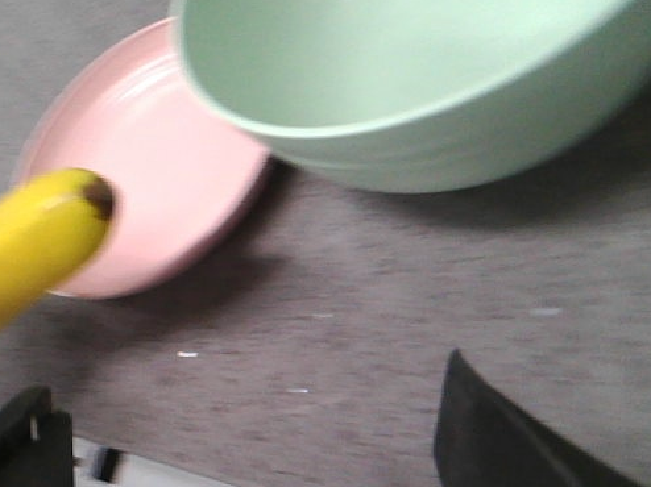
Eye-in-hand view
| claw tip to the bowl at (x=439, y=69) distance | 235 millimeters |
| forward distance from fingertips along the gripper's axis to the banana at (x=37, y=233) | 134 millimeters |
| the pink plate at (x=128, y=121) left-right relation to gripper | Left |
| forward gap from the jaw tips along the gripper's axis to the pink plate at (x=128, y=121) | 336 millimeters |
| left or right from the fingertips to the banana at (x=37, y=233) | Left |
